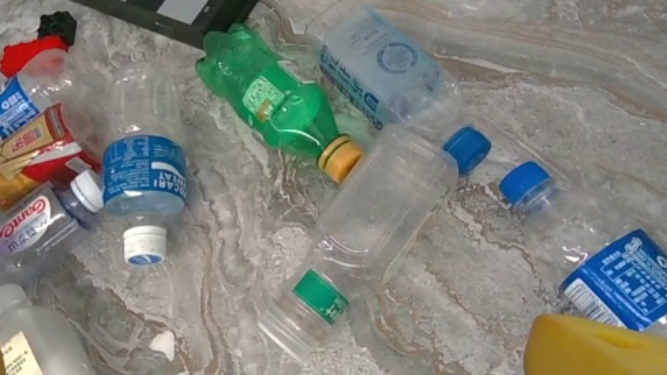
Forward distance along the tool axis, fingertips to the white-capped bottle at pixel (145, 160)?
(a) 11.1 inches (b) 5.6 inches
(a)
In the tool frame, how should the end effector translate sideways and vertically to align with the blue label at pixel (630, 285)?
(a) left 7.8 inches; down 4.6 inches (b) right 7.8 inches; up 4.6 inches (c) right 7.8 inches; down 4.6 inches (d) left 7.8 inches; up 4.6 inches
(c)
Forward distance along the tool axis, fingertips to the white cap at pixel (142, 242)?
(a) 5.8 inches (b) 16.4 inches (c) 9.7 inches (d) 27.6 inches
(c)
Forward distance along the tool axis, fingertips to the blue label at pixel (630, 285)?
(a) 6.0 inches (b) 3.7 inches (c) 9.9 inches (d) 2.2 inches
(a)
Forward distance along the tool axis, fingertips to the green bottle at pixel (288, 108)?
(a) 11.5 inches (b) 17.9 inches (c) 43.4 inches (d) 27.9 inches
(a)
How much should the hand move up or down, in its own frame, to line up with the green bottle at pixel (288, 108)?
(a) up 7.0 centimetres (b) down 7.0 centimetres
(b)
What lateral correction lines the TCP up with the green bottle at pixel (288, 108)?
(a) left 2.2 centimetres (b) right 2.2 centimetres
(b)
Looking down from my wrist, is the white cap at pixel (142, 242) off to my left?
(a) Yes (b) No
(a)
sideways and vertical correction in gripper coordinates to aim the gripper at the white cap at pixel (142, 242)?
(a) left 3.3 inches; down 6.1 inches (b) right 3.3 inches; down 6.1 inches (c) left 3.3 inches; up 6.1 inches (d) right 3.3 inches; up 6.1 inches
(a)
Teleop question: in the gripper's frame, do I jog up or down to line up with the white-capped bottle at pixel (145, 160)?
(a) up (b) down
(b)
